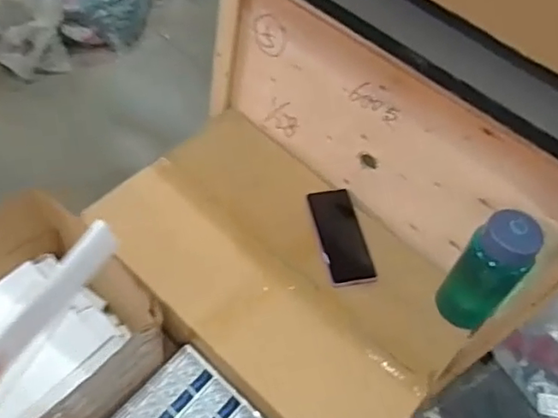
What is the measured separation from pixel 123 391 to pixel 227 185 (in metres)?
0.349

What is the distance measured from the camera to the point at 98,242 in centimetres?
52.0

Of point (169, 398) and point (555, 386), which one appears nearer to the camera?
point (169, 398)

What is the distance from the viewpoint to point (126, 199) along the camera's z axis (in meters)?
0.904

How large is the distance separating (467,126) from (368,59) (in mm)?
163

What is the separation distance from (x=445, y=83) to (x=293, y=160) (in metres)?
0.380

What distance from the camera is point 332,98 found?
0.896 m

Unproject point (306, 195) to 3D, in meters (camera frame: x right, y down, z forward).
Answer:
(0.046, -0.024, 0.982)

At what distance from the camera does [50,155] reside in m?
1.982

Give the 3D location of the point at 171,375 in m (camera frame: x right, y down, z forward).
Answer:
(-0.154, 0.237, 0.826)

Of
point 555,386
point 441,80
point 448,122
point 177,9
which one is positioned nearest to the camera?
point 441,80

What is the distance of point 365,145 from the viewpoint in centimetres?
91.4

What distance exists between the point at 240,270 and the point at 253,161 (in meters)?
0.220

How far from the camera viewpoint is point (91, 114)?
2.020 m

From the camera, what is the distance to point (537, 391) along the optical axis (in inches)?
49.75

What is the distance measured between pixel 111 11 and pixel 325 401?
1.531 metres

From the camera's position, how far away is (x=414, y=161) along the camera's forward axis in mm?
869

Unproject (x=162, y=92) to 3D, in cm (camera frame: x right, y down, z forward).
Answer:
(-42.1, -41.9, 204.8)

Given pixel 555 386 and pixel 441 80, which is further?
pixel 555 386

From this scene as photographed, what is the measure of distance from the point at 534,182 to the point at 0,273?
73.8cm

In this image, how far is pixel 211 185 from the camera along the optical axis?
933 mm

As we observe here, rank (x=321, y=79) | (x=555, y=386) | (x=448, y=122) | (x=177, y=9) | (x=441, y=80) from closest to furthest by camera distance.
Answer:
(x=441, y=80) → (x=448, y=122) → (x=321, y=79) → (x=555, y=386) → (x=177, y=9)

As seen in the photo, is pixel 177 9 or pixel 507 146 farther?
pixel 177 9
